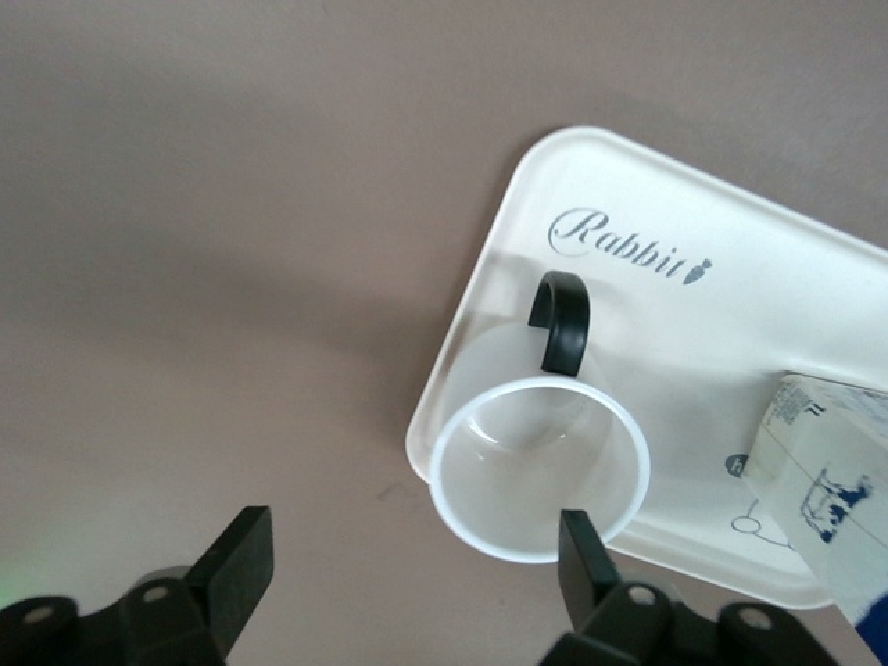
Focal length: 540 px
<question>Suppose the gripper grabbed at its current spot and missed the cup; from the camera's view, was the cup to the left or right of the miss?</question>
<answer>right</answer>
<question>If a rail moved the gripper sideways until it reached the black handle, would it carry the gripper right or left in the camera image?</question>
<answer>right</answer>
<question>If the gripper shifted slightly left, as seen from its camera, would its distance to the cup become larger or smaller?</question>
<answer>larger</answer>
